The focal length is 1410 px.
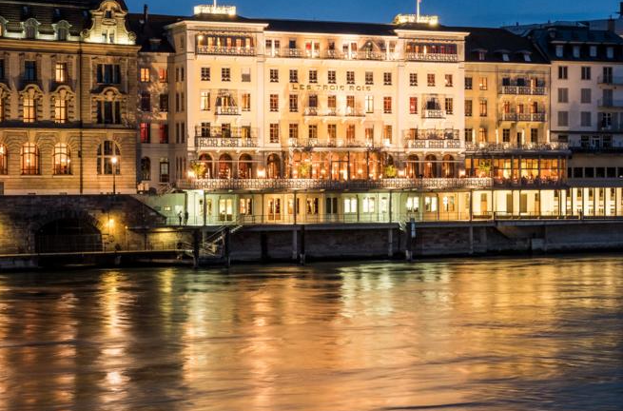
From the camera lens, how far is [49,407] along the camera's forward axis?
48028 mm

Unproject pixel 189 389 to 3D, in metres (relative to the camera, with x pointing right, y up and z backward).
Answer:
(-4.44, -6.71, -51.59)

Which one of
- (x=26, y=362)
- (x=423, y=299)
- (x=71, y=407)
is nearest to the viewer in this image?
(x=71, y=407)

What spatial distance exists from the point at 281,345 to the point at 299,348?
1.05 m

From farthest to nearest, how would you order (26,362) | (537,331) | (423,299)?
(423,299) → (537,331) → (26,362)

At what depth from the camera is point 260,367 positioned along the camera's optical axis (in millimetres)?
56357

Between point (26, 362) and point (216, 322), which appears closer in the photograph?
point (26, 362)

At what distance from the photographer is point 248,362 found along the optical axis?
57.8 m

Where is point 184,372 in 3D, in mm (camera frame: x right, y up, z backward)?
(-4935, -6511, -55187)

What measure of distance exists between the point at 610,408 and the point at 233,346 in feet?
61.4

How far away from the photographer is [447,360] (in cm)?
5891

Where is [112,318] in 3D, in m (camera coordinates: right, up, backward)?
(-9.94, -5.64, -70.51)

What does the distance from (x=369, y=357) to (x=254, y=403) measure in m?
11.3

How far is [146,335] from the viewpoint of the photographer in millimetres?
64995

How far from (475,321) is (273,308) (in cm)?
1078

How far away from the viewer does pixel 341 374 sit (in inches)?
2168

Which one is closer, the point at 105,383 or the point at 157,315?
the point at 105,383

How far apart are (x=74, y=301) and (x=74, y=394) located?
90.6 feet

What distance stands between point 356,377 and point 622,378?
33.5ft

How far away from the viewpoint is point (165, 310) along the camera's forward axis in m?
74.0

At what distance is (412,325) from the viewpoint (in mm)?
69098

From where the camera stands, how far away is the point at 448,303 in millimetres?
78602
